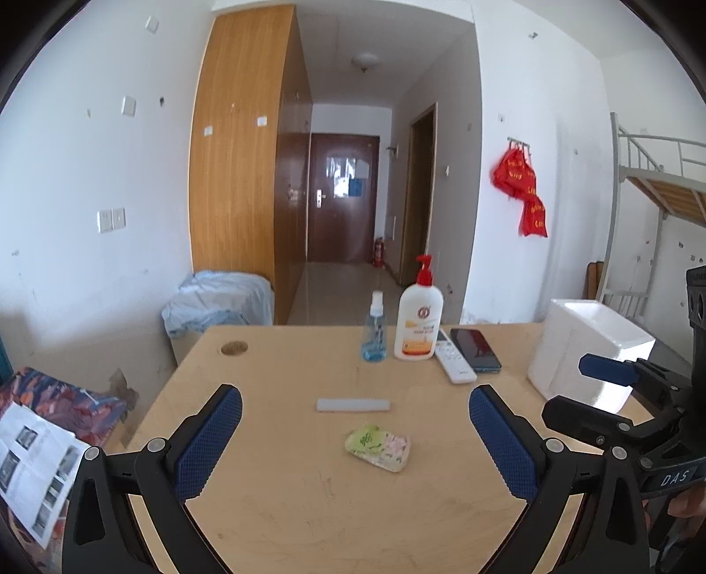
The range from the camera to the pump bottle at pixel [418, 316] is 462 mm.
From the camera, the small spray bottle at pixel [374, 327] is more distant than the thin white strip at pixel [354, 405] by 96 mm.
The nearer to the camera, of the point at [341, 527] and the black phone at pixel [475, 350], is the point at [341, 527].
From the camera's viewpoint, the farther of the wooden desk at pixel [287, 508] and the point at [240, 448] is the point at [240, 448].
Seen from the camera, of the point at [214, 252] and the white remote at pixel [455, 362] the further one is the point at [214, 252].
In the depth comparison of the point at [549, 134] and the point at [362, 264], the closer one is the point at [549, 134].
The scene depth at the point at [547, 148] is 1357 mm.
